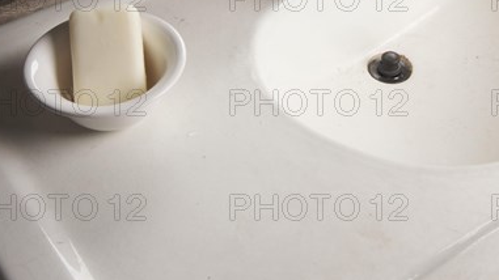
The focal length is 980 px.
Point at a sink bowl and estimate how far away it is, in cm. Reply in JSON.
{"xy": [460, 45], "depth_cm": 106.9}
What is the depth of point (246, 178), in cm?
79.5
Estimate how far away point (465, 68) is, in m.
1.04
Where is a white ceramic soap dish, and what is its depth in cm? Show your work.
Position in the image: (114, 113)
Endpoints: (28, 87), (185, 64)
Size in pixels = √((185 − 28)² + (87 − 64)²) = 159 px
Real size ≈ 13.0 cm
Depth = focal length × real size / size in pixels = 980 × 13.0 / 159 = 80.1 cm
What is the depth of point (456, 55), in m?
1.06
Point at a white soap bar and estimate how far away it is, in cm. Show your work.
Position in the image: (106, 55)
Endpoints: (104, 8), (109, 104)
Size in pixels = √((109 − 104)² + (104 − 8)²) = 96 px
Real size ≈ 7.9 cm
Depth = focal length × real size / size in pixels = 980 × 7.9 / 96 = 80.6 cm
